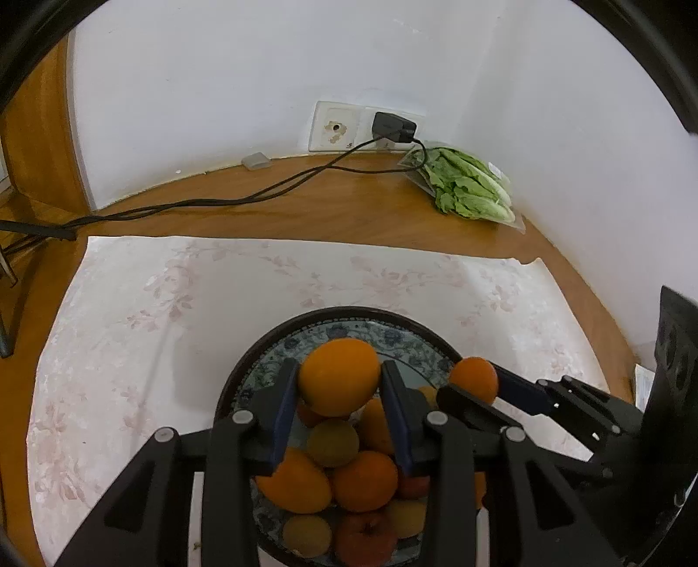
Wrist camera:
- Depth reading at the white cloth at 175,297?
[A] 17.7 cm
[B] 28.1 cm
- A
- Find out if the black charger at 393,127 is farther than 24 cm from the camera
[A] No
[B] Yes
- B
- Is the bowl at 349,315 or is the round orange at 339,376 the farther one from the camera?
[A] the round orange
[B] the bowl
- B
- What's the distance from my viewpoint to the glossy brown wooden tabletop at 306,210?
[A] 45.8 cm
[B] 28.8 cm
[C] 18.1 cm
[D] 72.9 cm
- B
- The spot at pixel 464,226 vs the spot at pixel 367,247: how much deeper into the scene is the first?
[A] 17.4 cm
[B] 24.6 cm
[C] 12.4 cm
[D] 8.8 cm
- D
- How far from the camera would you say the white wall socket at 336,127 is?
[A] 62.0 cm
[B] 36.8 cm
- B
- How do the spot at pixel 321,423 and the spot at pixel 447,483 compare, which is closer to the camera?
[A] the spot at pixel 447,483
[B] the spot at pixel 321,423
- A
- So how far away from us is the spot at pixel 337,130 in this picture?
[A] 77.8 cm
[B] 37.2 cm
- B
